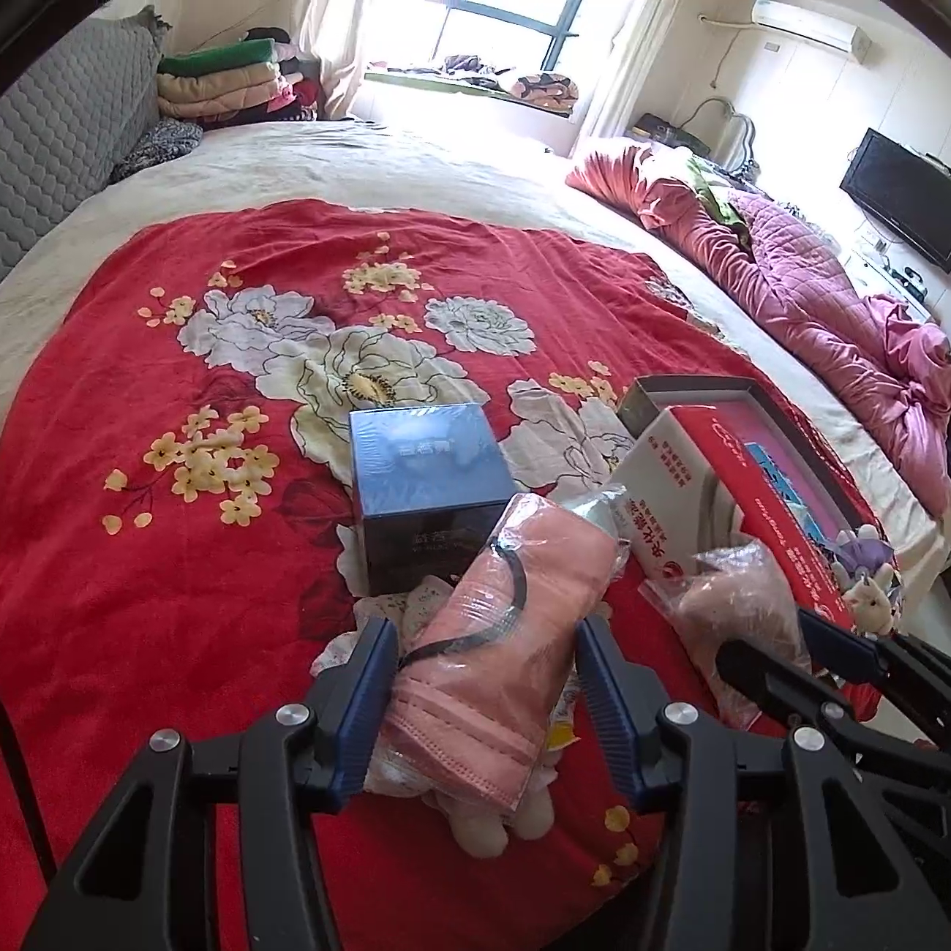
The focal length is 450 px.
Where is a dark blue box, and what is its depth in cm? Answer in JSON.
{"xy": [427, 476], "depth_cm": 20.5}
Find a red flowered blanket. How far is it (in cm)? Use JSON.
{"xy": [126, 585], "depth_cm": 17.2}
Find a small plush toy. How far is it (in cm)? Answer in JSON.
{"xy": [485, 835], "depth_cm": 15.4}
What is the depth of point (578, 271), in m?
0.538
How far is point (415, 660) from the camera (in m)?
0.106
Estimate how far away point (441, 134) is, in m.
1.168
